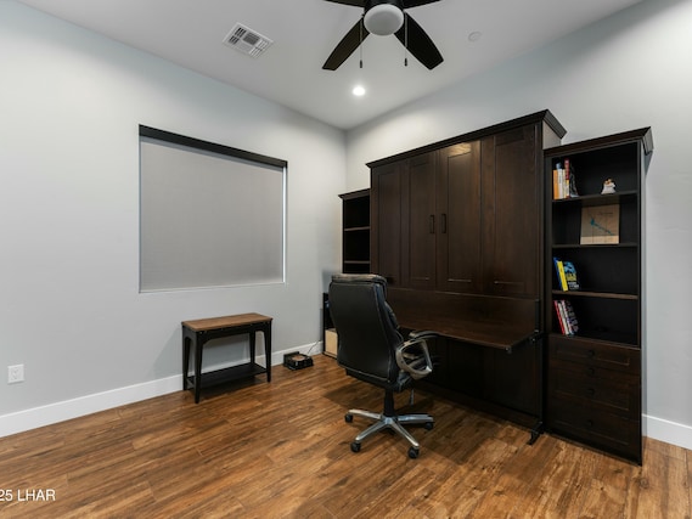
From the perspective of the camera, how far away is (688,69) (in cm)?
215

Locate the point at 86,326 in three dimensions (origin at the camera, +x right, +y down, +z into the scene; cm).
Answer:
(-216, 56, 278)

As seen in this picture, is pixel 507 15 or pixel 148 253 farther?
pixel 148 253

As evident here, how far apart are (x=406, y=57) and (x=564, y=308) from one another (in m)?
2.56

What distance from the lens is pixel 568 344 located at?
2.25m

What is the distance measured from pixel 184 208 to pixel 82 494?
2.37 m

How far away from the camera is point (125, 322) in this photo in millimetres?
2965

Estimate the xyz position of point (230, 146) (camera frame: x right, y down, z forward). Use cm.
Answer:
(-127, -125, 362)

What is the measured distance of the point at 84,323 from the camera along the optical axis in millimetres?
2768

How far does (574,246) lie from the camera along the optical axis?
7.24 feet

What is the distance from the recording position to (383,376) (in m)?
2.13

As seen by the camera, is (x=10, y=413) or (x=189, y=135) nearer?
(x=10, y=413)

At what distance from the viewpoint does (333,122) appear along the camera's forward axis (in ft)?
14.8

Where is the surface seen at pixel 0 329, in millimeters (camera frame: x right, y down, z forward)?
(-2515, 515, 2450)

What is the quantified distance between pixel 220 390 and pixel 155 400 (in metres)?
0.55

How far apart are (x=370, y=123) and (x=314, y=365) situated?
10.8ft

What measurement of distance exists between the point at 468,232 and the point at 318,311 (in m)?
2.39

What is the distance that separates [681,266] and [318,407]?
2.94 meters

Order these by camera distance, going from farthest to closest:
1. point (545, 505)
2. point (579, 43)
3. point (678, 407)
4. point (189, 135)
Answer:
point (189, 135) > point (579, 43) > point (678, 407) > point (545, 505)

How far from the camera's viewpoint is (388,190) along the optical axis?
350 centimetres

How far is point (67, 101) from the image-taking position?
270cm

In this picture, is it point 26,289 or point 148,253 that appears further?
point 148,253

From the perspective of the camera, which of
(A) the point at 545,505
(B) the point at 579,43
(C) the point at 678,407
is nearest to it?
(A) the point at 545,505
